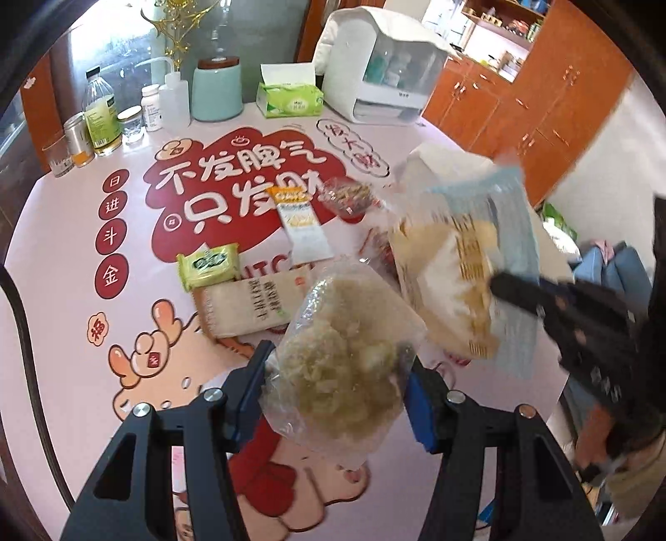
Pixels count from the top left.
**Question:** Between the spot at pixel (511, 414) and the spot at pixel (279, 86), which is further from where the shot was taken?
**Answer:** the spot at pixel (279, 86)

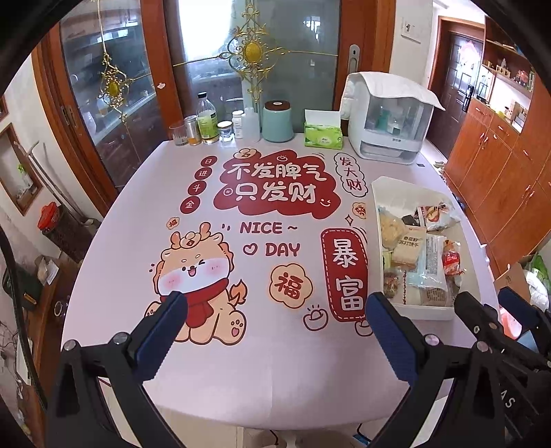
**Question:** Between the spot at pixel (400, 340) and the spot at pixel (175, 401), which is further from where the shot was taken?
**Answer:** the spot at pixel (175, 401)

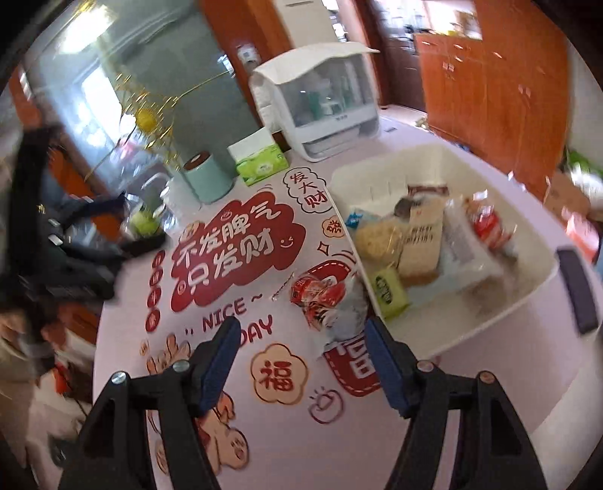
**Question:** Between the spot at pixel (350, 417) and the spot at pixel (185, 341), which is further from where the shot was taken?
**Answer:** the spot at pixel (185, 341)

